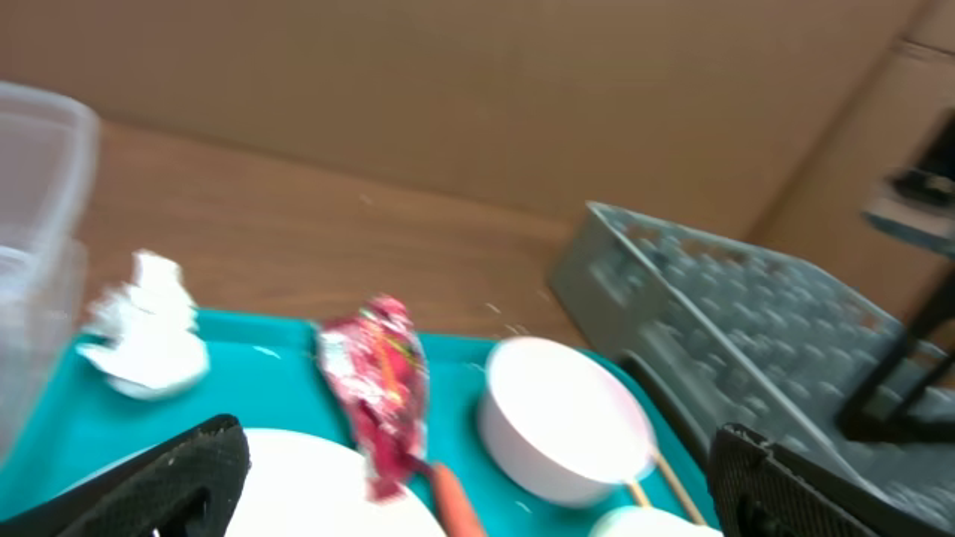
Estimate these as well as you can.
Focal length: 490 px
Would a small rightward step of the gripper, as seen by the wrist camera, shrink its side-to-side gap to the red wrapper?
no
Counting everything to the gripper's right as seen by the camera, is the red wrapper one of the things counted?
no
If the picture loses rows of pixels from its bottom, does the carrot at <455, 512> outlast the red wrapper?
no
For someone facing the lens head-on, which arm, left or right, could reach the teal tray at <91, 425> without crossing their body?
right
